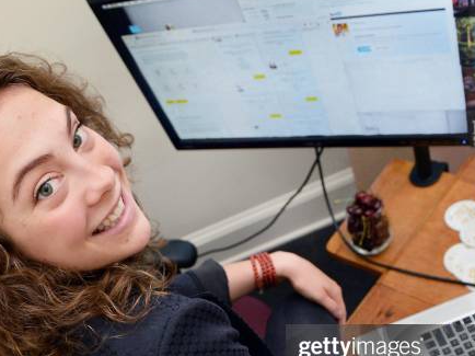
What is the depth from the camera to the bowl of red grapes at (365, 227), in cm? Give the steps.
Edge pixels: (367, 191), (367, 255)
True span parallel to the image plane ≈ 11.3 cm
Span in pixels = 255 - 191 = 64 px
Focal length ≈ 610 px
Distance from the camera = focal length × true span / span in pixels = 610 × 11.3 / 64 = 107.7 cm
